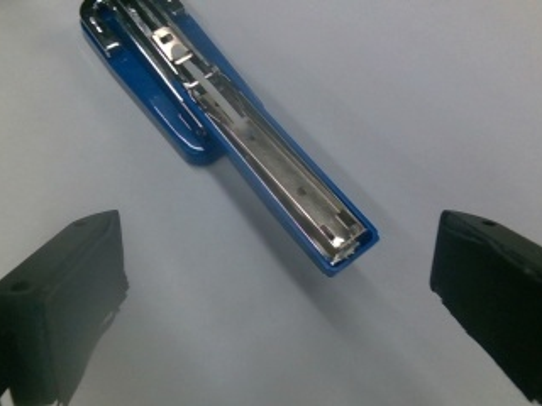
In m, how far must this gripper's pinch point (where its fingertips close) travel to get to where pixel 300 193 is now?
0.031

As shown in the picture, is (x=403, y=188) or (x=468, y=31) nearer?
(x=403, y=188)

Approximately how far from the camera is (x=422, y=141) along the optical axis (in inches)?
7.40

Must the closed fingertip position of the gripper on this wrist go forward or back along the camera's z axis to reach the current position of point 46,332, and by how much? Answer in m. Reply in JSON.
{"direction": "back", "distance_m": 0.055}

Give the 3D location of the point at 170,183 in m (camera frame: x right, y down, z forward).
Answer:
(-0.050, -0.010, 0.179)

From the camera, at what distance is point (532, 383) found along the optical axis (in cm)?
7.2

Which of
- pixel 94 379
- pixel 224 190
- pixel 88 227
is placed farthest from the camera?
pixel 224 190

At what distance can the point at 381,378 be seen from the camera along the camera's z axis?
0.148 meters

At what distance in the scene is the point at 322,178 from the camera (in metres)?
0.143

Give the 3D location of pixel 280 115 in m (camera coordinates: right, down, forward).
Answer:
(0.004, -0.046, 0.193)

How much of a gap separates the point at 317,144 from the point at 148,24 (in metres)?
0.105

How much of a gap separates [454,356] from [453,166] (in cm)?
8.6

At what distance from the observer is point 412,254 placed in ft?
0.547

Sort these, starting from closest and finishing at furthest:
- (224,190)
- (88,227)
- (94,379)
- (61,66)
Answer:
1. (88,227)
2. (94,379)
3. (224,190)
4. (61,66)

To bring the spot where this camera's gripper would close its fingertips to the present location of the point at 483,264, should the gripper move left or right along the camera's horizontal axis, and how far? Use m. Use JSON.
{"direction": "right", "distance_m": 0.045}

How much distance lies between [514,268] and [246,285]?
0.107 m

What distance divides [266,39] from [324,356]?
17.0 centimetres

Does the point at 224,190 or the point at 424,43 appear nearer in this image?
the point at 224,190

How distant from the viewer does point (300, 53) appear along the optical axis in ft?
0.686

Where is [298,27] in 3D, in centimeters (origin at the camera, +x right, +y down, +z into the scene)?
(1.6, -10.3, 21.6)

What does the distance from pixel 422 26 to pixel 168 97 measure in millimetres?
150

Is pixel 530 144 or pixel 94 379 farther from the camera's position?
pixel 530 144

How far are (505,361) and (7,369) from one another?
0.093 metres

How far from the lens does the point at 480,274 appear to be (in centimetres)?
8.2

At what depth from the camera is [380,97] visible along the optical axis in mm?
198

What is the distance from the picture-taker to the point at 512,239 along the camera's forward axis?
82 millimetres

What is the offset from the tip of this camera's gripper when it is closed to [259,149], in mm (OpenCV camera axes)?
(-5, -30, 36)
